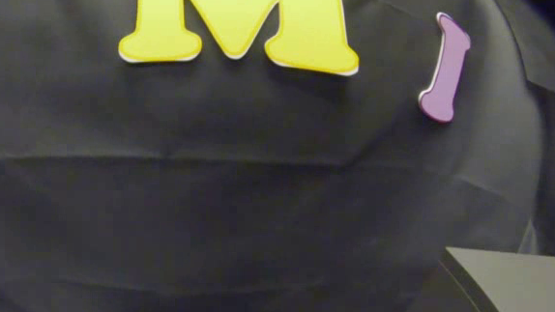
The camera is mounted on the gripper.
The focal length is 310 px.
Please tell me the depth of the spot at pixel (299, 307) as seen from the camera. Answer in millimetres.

408 millimetres

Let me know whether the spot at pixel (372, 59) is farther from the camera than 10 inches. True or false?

true

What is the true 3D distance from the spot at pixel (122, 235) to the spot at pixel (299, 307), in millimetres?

281 millimetres

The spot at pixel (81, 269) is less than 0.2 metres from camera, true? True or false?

false

